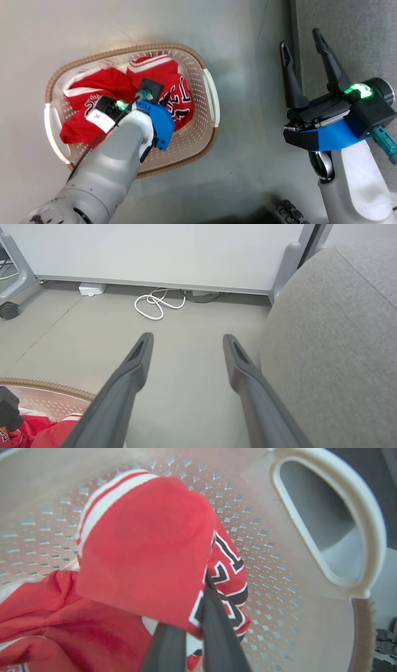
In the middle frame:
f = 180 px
The z-distance from the camera to the castor located at [7, 310] is 570 mm.
A straight line from the surface at [83, 242] to the castor located at [7, 310] would be 379 mm long.
From the surface at [5, 440] to the surface at [352, 364] it is 464 mm.
The camera sees the surface at [63, 370] at a depth of 462 mm.
